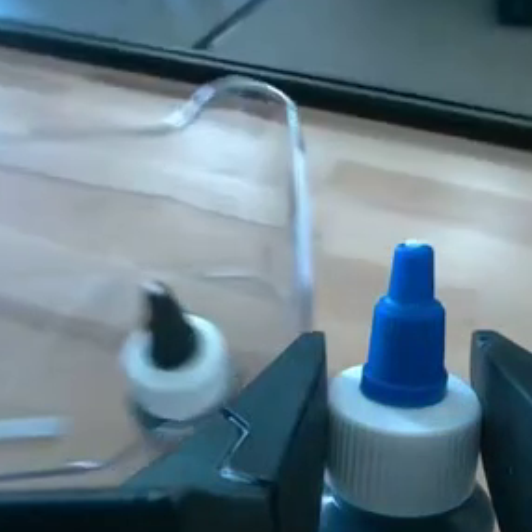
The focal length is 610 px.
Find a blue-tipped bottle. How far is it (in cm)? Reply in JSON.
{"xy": [404, 508], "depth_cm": 8.8}
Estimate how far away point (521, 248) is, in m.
0.347
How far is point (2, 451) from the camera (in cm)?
25.2
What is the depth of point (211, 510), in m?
0.042
